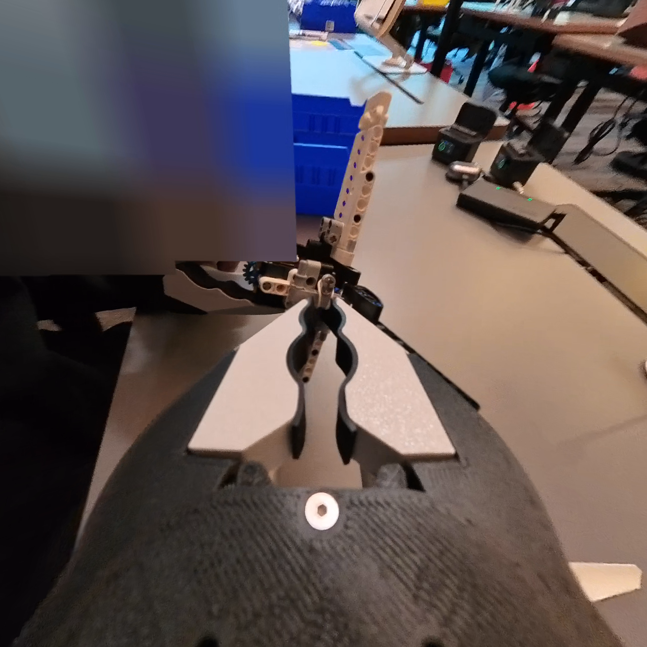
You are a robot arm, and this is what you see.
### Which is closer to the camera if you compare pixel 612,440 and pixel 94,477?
pixel 94,477

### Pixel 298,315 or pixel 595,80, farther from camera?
Pixel 595,80 is deeper.

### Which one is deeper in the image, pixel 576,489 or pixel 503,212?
Pixel 503,212, it's more distant.

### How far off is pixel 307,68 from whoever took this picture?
It's 88.3 cm away.

